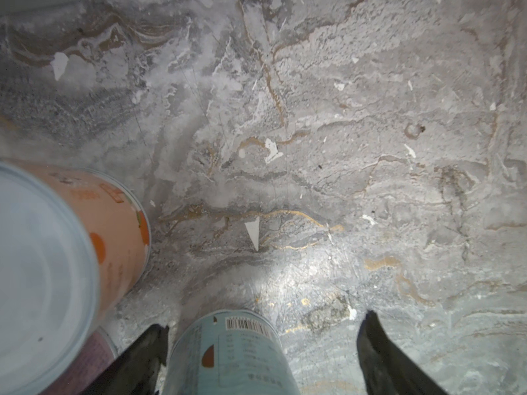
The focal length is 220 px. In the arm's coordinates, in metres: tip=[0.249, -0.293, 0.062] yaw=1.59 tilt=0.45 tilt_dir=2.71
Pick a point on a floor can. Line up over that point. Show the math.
Floor can: pixel (227, 361)
Going straight down, the gripper lands at: (240, 285)
Error right in the image ≈ -0.011 m
Error up in the image ≈ -0.018 m
Image right, in the arm's axes = (cos(yaw), sin(yaw)) = (cos(1.59), sin(1.59)) = (-0.019, 1.000)
Image up, in the arm's axes = (-sin(yaw), cos(yaw)) = (-1.000, -0.019)
Move = error right × image right + error up × image up = -0.011 × (-0.019, 1.000) + (-0.018) × (-1.000, -0.019) = (0.018, -0.011) m
Target = tip + move = (0.249, -0.293) + (0.018, -0.011) = (0.267, -0.304) m
Distance to move = √(0.018² + (-0.011)²) = 0.021 m
Lined up to begin with (within 0.02 m)? 0.021 ≥ 0.02, so no
